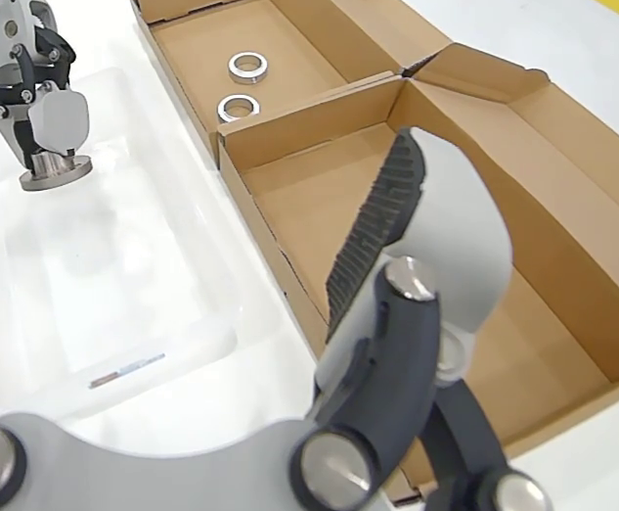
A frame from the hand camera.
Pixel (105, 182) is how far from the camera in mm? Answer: 485 mm
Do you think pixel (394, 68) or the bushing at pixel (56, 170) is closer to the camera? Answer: the bushing at pixel (56, 170)
